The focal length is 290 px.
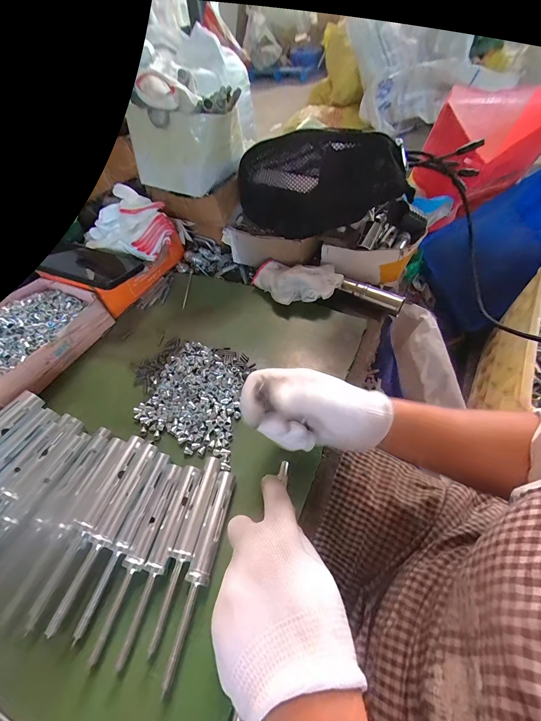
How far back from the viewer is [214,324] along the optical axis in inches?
16.67

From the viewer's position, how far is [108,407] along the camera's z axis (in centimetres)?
34.8

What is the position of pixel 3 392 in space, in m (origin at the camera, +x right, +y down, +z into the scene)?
(-0.305, 0.037, 0.329)

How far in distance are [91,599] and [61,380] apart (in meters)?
0.26

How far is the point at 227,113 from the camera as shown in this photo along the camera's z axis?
39.0cm

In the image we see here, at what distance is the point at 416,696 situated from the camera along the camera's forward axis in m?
0.24

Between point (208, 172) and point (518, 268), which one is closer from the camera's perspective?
point (208, 172)

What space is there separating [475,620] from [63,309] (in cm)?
54.1

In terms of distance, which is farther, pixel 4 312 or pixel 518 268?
pixel 518 268

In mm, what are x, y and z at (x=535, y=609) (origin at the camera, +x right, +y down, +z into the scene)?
(141, 133, 153)

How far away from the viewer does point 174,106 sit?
372 millimetres

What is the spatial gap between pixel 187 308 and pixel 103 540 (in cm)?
31.2

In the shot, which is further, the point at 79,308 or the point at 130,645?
the point at 79,308

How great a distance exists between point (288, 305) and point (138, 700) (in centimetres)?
40.2

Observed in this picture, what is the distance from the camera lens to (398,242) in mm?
447

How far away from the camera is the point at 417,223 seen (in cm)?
45.2

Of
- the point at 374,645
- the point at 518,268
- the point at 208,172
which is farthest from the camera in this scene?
the point at 518,268

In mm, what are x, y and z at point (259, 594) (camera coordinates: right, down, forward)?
(-7, 145, 177)

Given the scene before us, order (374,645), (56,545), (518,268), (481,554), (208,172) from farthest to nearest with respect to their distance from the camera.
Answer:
(518,268) > (208,172) > (374,645) > (56,545) > (481,554)

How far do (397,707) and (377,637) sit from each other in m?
0.05

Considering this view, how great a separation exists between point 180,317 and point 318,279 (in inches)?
8.43

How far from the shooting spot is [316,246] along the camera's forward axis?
1.423 ft

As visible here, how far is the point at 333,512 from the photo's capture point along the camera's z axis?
38.8 cm
